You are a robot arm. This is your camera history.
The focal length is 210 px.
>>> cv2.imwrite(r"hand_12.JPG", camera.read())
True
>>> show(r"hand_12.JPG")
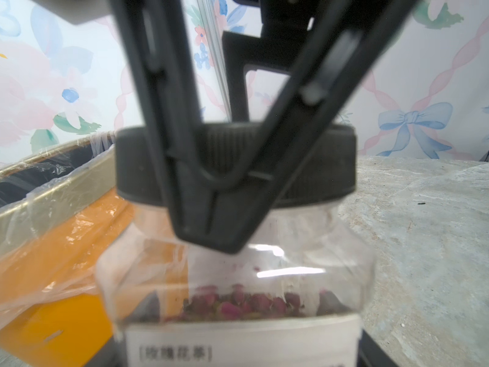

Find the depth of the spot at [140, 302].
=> Depth: 6.1 cm.
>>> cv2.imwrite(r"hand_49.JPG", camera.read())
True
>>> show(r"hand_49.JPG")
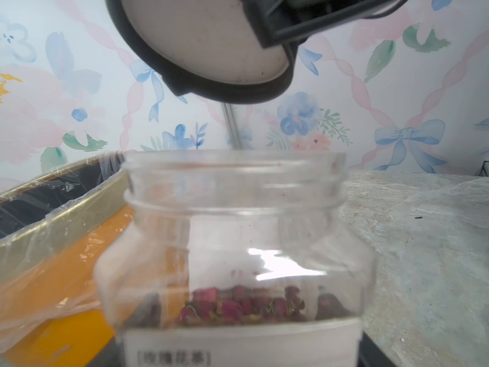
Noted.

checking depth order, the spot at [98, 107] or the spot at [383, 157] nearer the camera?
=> The spot at [98, 107] sits closer.
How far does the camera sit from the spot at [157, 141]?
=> It's roughly 62.8 cm from the lens.
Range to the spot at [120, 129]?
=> Looks like 54.5 cm.
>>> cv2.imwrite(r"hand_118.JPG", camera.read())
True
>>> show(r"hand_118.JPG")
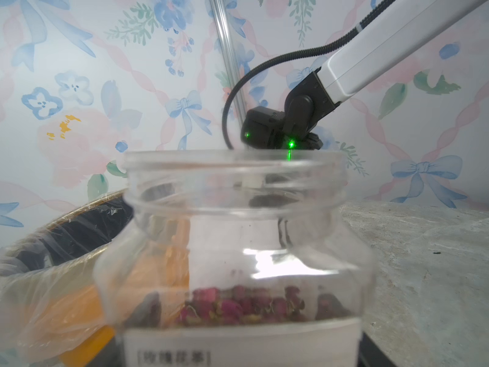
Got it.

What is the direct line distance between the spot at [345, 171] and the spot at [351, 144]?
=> It comes to 8.1 cm.
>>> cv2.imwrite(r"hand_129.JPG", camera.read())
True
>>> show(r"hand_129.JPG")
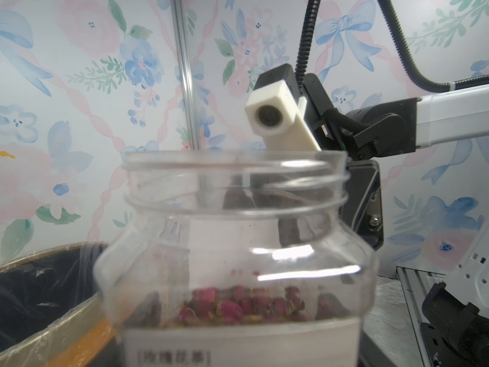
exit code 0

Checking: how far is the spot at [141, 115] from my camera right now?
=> It's about 68.2 cm away.
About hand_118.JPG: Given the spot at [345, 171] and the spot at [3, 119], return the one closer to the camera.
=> It's the spot at [3, 119].
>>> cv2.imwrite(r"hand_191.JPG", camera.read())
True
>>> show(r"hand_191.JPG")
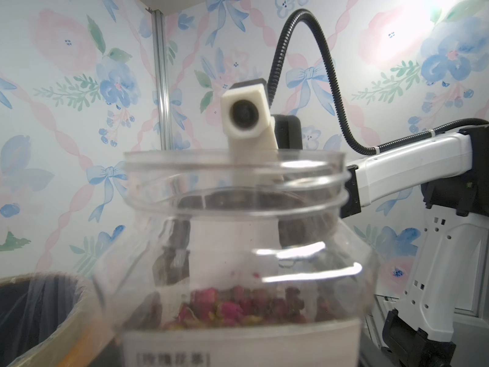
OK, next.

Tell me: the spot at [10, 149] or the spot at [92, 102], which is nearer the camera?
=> It looks like the spot at [10, 149] is nearer.
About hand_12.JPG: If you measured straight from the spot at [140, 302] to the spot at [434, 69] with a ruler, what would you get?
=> That's roughly 66.7 cm.
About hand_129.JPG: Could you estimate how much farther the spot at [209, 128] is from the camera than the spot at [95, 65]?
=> Estimated 29.2 cm.
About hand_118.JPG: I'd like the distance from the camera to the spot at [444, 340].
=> Its depth is about 28.8 cm.
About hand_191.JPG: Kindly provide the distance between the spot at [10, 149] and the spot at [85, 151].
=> My estimate is 15.4 cm.
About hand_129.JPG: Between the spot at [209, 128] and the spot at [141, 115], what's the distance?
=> roughly 25.9 cm
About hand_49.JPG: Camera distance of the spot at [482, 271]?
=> Roughly 30.1 cm from the viewpoint.
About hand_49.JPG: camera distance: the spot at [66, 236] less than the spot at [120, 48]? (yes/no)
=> yes
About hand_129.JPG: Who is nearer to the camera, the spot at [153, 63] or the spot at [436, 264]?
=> That's the spot at [436, 264].
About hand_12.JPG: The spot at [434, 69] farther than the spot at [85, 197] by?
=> It's 29.6 cm farther away.
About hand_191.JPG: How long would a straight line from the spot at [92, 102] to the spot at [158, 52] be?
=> Just about 35.2 cm.
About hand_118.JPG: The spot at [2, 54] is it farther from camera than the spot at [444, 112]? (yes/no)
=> no
